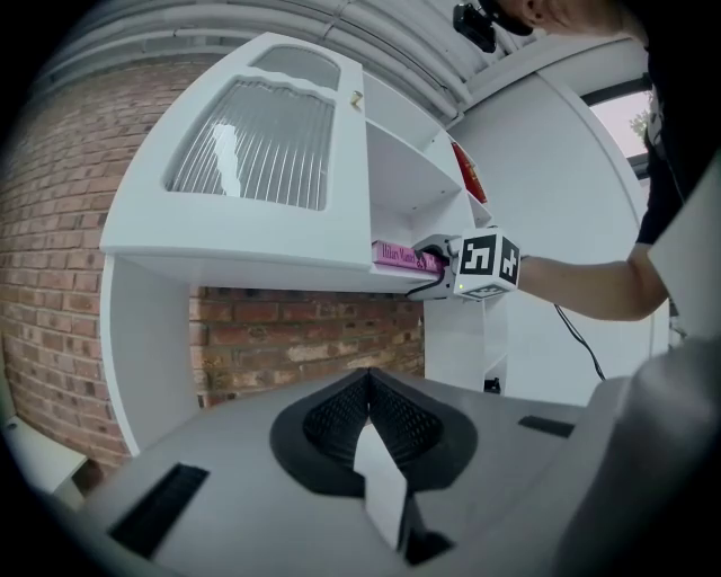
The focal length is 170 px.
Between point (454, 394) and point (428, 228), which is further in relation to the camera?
point (428, 228)

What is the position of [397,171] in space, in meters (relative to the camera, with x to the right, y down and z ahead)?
(0.093, -0.313, 0.409)

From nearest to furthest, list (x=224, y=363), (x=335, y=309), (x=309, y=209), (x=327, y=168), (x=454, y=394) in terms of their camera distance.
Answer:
(x=454, y=394)
(x=309, y=209)
(x=327, y=168)
(x=224, y=363)
(x=335, y=309)

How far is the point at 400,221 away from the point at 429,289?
1.350 feet

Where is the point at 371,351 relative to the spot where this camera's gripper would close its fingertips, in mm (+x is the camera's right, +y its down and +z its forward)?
(20, 170, 454)

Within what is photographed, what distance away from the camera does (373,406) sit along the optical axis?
0.096 meters

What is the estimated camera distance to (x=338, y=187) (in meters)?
0.192

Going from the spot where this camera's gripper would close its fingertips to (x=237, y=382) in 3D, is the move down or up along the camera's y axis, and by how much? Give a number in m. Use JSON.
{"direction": "down", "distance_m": 0.192}

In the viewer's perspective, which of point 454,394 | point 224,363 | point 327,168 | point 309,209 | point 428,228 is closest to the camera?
point 454,394

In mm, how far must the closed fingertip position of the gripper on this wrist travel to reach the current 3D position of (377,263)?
150

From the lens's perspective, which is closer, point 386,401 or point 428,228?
point 386,401

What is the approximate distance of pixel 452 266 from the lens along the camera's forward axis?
0.806 ft

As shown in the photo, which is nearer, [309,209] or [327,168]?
[309,209]

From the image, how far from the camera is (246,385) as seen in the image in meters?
0.351

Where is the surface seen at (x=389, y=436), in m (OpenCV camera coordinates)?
(0.015, 0.087, 0.079)

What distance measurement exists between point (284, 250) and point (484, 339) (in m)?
0.528

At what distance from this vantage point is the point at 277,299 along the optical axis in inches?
16.72

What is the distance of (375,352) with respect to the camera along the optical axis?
57.3 centimetres

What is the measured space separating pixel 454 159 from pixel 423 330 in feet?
2.278

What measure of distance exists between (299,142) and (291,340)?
1.438 feet

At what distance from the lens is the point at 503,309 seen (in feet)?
1.864

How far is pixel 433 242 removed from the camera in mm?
291

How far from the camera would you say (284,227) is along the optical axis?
0.154 metres

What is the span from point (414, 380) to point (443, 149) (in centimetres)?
75.5

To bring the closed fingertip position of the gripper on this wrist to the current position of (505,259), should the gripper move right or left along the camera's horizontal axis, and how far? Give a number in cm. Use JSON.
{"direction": "right", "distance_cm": 15.8}

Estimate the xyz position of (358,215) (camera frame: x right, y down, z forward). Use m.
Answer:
(-0.005, -0.088, 0.203)

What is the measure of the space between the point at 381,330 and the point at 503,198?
41.97 inches
